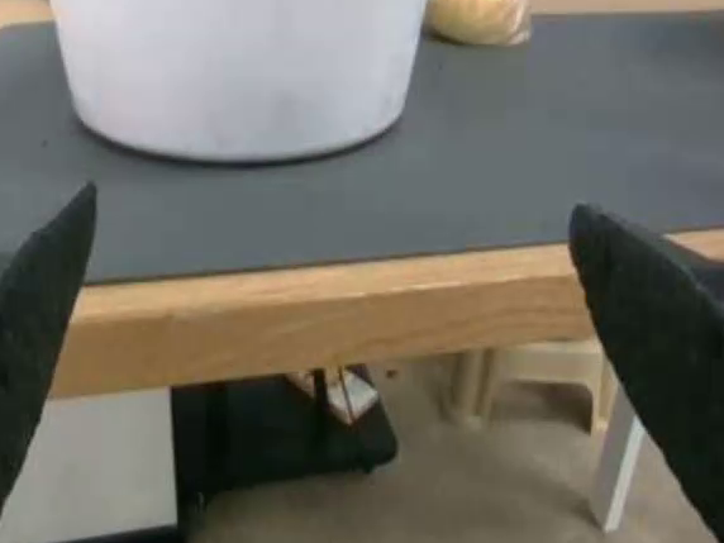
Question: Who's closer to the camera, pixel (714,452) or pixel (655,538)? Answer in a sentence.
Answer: Between pixel (714,452) and pixel (655,538), the one more in the foreground is pixel (714,452).

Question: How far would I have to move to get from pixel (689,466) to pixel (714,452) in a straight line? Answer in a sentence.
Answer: Going straight from pixel (689,466) to pixel (714,452) covers 0.6 cm.

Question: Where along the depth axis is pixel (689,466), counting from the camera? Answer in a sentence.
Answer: From the viewpoint of this photo, pixel (689,466) is 10.4 cm away.

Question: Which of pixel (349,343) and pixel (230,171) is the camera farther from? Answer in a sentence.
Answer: Of the two, pixel (349,343) and pixel (230,171), the farther is pixel (230,171).

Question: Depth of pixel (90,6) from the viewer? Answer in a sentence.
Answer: The distance between the lens and pixel (90,6) is 26.3 cm.

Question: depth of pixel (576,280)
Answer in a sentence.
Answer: In this image, the depth of pixel (576,280) is roughly 26.4 cm.

